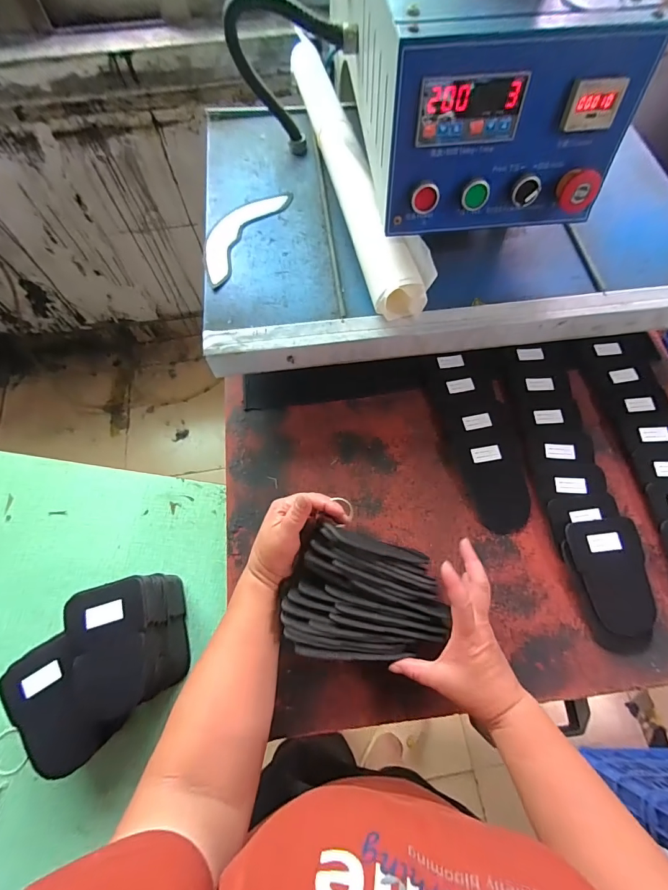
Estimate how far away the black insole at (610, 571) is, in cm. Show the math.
Edge pixels: (597, 520), (629, 639)
Actual span ≈ 15.4 cm
Apparent span = √((629 − 597)² + (639 − 520)²) = 123 px
Focal length ≈ 380 px
Distance = focal length × actual span / apparent span = 380 × 15.4 / 123 = 47.6 cm
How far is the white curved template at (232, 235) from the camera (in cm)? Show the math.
Edge pixels: (290, 193), (212, 289)
Actual span ≈ 17.8 cm
Apparent span = √((290 − 212)² + (289 − 193)²) = 124 px
Distance = focal length × actual span / apparent span = 380 × 17.8 / 124 = 54.5 cm
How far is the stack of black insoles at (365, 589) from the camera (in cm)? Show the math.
Edge pixels: (279, 610), (450, 610)
Actual span ≈ 18.6 cm
Apparent span = 450 − 279 = 171 px
Distance = focal length × actual span / apparent span = 380 × 18.6 / 171 = 41.3 cm
